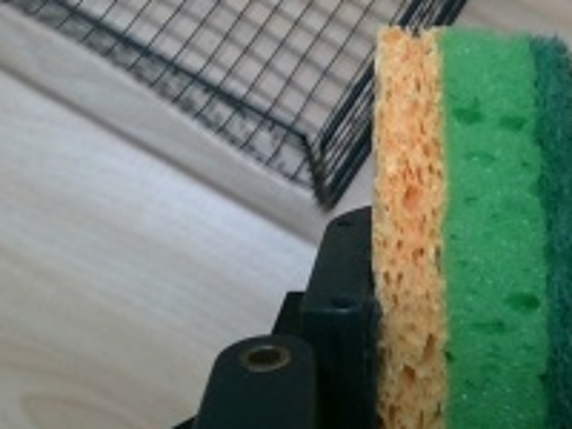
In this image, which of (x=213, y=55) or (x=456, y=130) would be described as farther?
(x=213, y=55)

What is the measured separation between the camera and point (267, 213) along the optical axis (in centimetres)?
27.2

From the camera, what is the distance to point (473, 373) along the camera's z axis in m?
0.073

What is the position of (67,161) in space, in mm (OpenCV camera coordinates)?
(-91, -23, 289)

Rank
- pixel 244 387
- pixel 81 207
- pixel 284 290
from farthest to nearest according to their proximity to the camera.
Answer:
pixel 81 207 > pixel 284 290 > pixel 244 387

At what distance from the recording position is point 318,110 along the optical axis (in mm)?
282

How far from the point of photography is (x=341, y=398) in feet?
0.256

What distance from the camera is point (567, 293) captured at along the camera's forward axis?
72 mm

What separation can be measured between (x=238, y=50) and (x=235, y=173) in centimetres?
6.0

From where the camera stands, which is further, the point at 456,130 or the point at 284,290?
the point at 284,290

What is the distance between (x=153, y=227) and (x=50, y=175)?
50 millimetres

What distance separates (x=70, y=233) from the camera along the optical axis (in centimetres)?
28.0

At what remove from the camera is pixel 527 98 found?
0.078 meters

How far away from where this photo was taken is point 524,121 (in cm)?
7.7

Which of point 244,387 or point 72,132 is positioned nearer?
point 244,387

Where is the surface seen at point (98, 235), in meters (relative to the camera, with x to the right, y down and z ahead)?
(-0.076, 0.009, 0.278)

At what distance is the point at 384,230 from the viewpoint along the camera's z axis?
8.1 centimetres

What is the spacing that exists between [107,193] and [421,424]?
0.753ft

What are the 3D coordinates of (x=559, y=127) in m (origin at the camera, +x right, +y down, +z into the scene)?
(0.035, -0.011, 0.076)

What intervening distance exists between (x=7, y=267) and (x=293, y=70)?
14.5 cm

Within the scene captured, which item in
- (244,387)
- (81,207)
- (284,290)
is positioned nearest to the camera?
(244,387)

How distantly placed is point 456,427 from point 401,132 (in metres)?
0.038

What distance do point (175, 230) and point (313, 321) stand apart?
203mm
